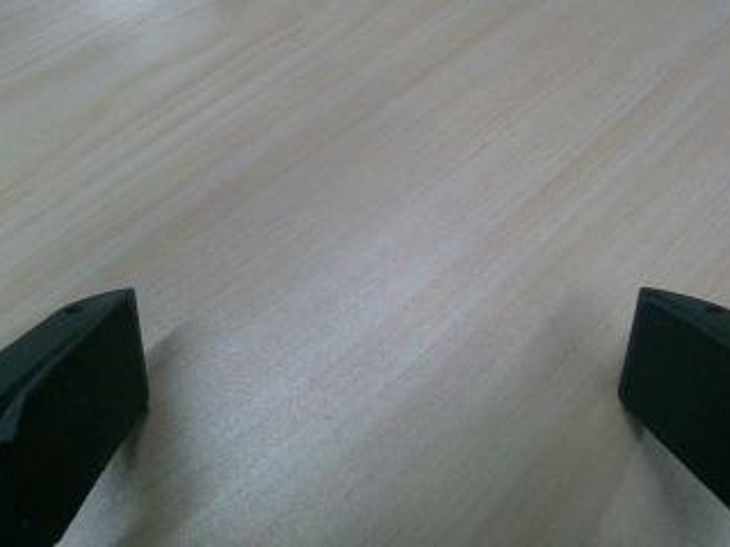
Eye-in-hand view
**Question:** More than 10 in between the camera and pixel (562, 349)?
**Answer:** no

**Question:** More than 6.7 in between the camera and pixel (680, 315)?
**Answer:** no

**Question:** More than 3 in between the camera and pixel (423, 199)?
**Answer:** yes

**Question:** More than 6 in between the camera and pixel (149, 418)?
**Answer:** no

**Question:** More than 2.2 in between the camera and pixel (147, 162)?
**Answer:** yes

**Question:** More than 2 in between the camera and pixel (160, 372)?
**Answer:** yes

